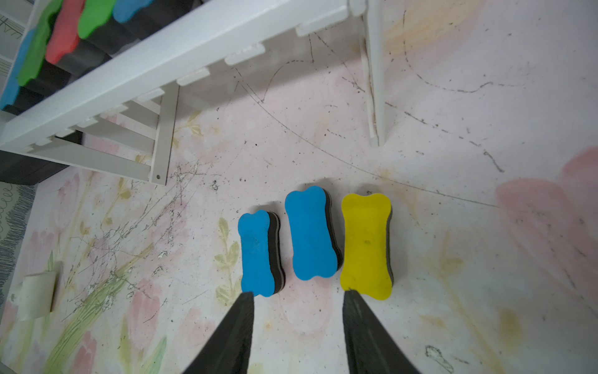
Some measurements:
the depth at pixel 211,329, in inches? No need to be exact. Approximately 9 inches
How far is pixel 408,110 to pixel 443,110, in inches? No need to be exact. Approximately 1 inch
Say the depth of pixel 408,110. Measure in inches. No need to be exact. Approximately 7 inches
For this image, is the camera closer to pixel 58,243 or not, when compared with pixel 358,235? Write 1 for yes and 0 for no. 0
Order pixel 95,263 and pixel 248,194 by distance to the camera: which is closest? Pixel 248,194
